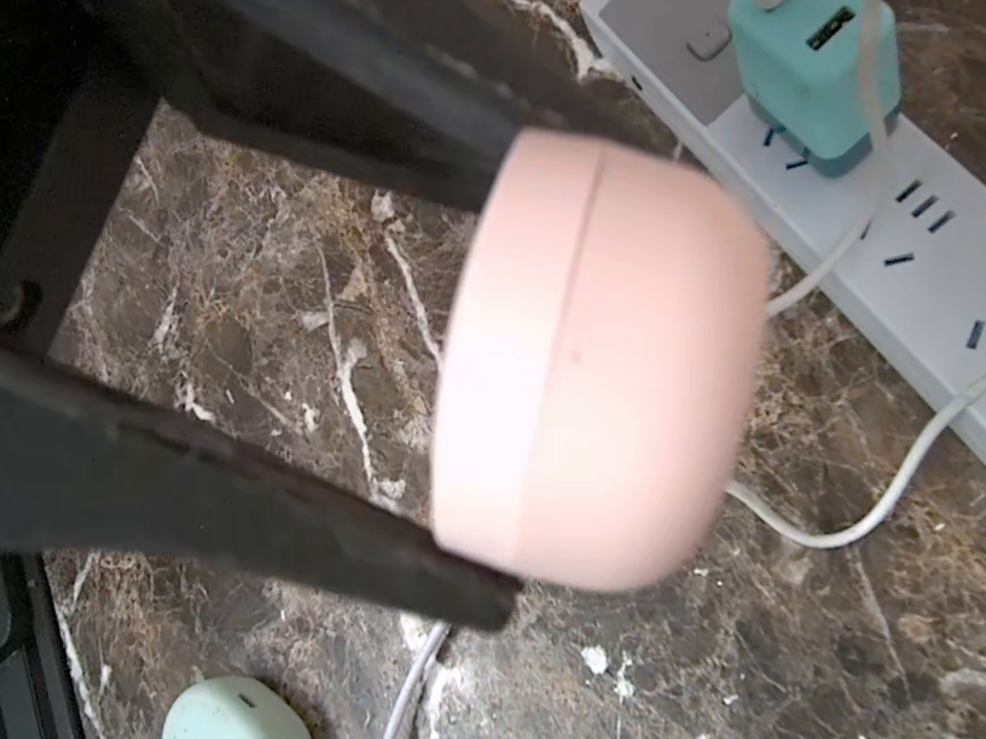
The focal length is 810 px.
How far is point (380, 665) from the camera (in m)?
0.301
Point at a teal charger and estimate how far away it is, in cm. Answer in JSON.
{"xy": [800, 41], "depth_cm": 20.6}
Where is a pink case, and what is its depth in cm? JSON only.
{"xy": [607, 323], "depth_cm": 6.5}
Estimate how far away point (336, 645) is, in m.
0.311
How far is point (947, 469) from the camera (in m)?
0.237
